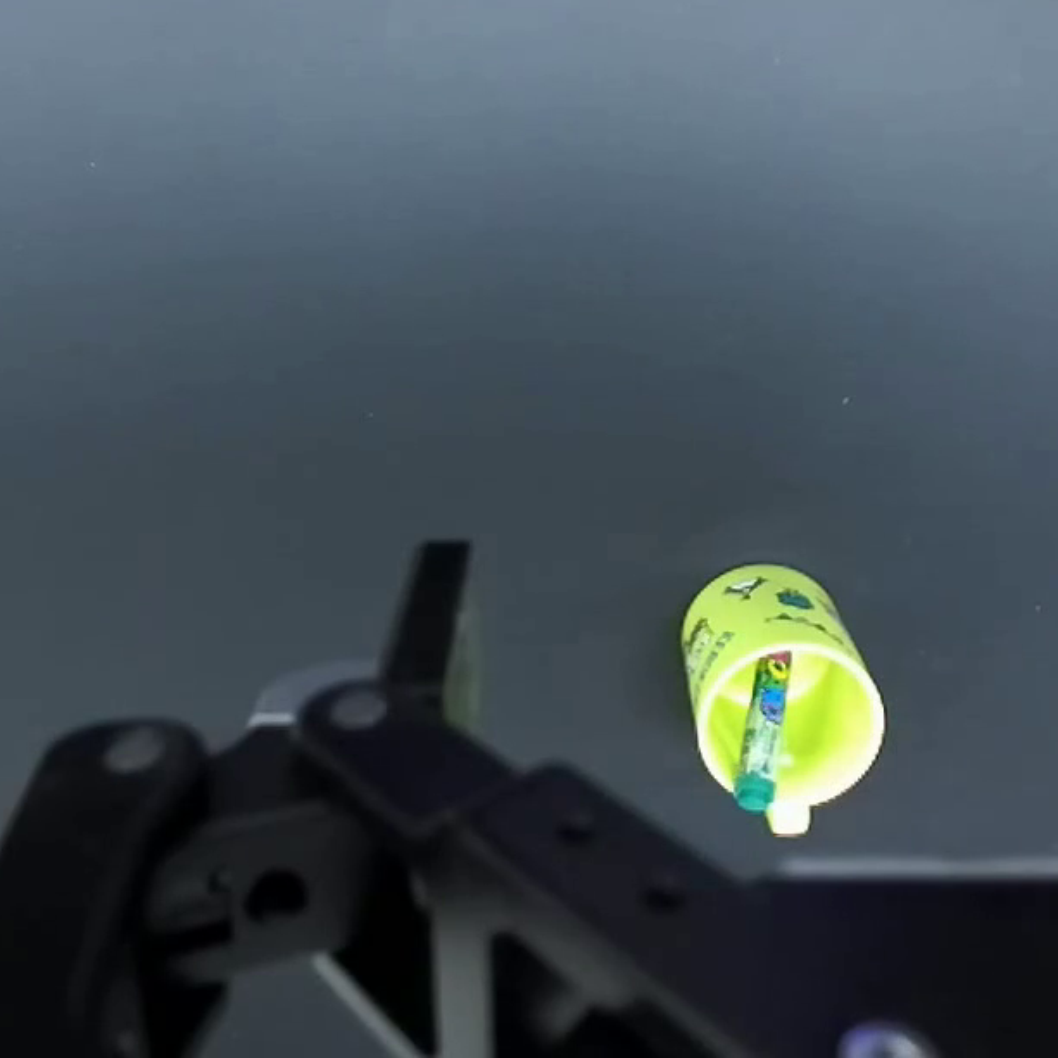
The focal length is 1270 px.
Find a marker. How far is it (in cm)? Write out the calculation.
Position in the image: (767, 698)
Edge pixels: (752, 812), (771, 654)
Size in pixels = √((771 − 752)² + (812 − 654)²) = 159 px
True size ≈ 7.6 cm
Depth = focal length × true size ÷ size in pixels = 1270 × 7.6 ÷ 159 = 60.7 cm
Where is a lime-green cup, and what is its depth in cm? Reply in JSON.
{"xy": [760, 615], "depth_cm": 61.8}
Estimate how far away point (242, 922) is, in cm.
11.4
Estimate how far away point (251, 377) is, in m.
0.630
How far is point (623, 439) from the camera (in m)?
0.644
